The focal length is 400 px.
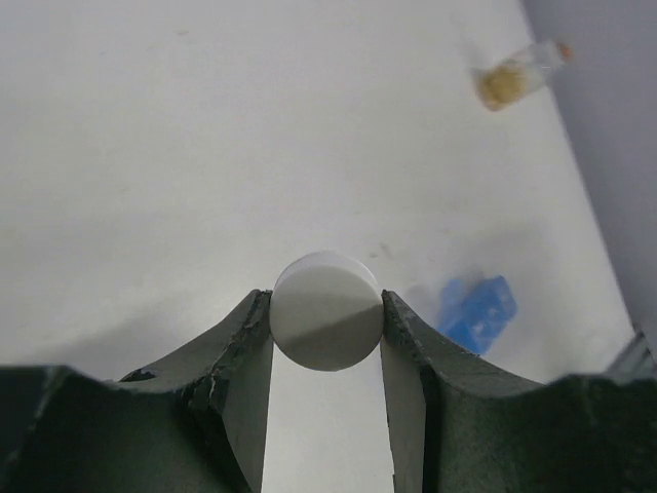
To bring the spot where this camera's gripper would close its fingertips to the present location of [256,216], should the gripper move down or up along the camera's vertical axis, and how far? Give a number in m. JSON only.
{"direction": "up", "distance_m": 0.041}

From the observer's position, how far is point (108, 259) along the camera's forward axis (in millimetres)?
209

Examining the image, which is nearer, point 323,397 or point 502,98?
point 323,397

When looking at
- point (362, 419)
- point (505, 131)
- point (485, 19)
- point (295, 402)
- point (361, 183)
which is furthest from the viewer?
point (485, 19)

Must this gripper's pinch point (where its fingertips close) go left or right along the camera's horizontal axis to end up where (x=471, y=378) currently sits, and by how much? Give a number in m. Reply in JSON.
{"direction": "right", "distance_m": 0.025}

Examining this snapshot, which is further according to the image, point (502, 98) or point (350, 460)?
point (502, 98)

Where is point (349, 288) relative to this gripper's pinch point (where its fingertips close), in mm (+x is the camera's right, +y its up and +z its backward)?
(6, 6, 22)

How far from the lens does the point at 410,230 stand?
0.36 meters

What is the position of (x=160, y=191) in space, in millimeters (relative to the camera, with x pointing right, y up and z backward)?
(-98, 34, -234)

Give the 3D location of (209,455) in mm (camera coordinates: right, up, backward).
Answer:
(-19, -33, -64)

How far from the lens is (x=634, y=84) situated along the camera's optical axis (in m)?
0.60

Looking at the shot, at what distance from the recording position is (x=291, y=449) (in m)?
0.24

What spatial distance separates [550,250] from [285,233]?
15.65 inches

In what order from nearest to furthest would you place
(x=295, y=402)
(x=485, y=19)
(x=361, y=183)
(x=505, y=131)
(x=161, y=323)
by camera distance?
1. (x=161, y=323)
2. (x=295, y=402)
3. (x=361, y=183)
4. (x=505, y=131)
5. (x=485, y=19)

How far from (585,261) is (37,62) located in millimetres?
651

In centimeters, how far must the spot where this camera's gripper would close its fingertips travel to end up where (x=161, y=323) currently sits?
11.6

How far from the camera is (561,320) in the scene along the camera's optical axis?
0.49 m

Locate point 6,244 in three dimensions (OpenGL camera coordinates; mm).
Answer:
(-150, 3, -185)

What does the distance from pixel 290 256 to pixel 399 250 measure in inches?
4.35

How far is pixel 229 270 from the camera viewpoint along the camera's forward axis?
0.815ft

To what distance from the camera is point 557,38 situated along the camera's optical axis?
66.2 centimetres

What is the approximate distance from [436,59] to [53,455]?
19.92 inches

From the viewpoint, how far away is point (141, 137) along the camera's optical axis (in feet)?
0.77

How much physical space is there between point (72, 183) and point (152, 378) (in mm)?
182

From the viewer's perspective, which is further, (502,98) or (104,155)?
(502,98)

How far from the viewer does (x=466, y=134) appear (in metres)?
0.46

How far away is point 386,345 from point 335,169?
225 mm
